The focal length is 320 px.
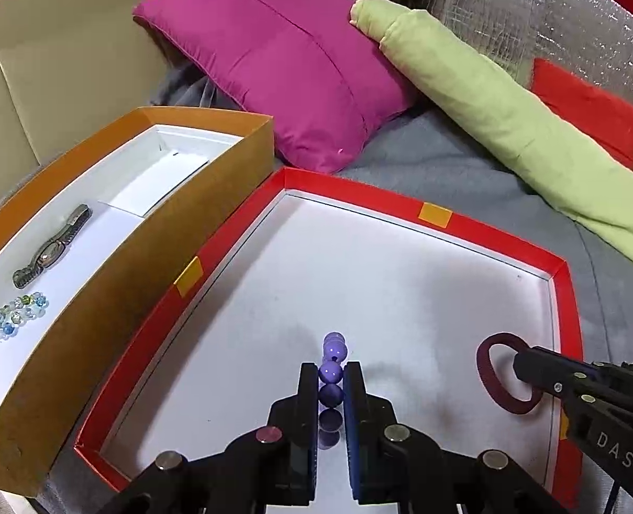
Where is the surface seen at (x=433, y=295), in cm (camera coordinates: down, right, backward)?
(2.7, 8.4, -21.7)

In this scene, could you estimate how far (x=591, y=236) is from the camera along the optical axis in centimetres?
34.4

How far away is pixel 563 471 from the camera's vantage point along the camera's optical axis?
0.382ft

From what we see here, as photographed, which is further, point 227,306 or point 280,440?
point 227,306

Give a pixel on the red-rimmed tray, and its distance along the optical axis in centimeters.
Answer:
(430,215), 25.1 centimeters

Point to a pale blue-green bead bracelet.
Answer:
(19, 315)

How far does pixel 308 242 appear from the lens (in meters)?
0.249

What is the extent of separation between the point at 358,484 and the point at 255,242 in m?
0.203

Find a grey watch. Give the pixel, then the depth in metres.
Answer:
(56, 247), 0.223 metres

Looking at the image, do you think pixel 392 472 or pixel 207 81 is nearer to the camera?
pixel 392 472

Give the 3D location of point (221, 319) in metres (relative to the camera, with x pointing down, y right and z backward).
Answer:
(0.039, -0.061, -0.197)

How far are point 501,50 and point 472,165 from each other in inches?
27.12

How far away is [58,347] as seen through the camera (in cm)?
12.6

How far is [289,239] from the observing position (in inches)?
9.84

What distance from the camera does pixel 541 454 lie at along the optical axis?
137mm

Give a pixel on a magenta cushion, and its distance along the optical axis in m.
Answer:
(284, 67), 0.314 m

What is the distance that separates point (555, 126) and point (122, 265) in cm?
58.2

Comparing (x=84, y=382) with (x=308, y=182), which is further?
(x=308, y=182)

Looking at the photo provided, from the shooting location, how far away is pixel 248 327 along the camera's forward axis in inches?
7.63

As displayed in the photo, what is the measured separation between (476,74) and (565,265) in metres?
0.270

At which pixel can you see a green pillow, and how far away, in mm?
(535, 139), 338 mm

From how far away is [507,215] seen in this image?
324 millimetres

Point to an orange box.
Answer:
(126, 265)
